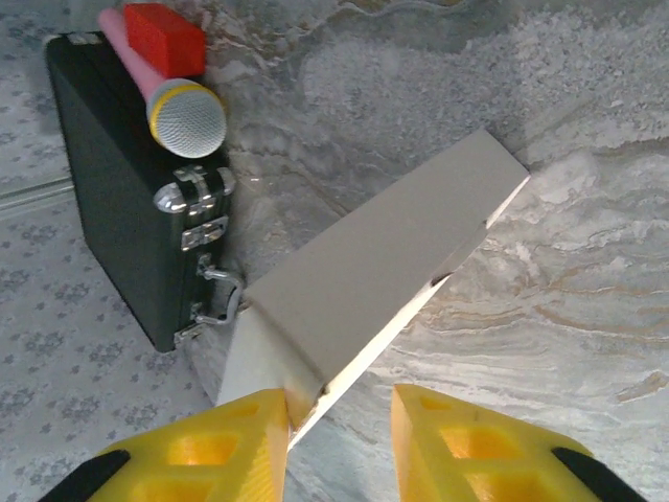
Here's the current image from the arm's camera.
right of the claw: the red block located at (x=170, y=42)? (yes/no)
no
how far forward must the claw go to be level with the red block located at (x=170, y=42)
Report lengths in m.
I'd say 0.236 m.
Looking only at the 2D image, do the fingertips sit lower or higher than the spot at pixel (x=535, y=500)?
The fingertips are higher in the 2D image.
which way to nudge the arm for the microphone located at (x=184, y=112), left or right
Should be left.
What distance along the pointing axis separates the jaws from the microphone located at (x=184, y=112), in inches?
The microphone located at (x=184, y=112) is 8.7 in ahead.
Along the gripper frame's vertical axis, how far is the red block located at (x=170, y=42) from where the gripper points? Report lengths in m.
Move the gripper 0.083 m up.
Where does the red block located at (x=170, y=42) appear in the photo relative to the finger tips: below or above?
In the photo, the red block located at (x=170, y=42) is above the finger tips.
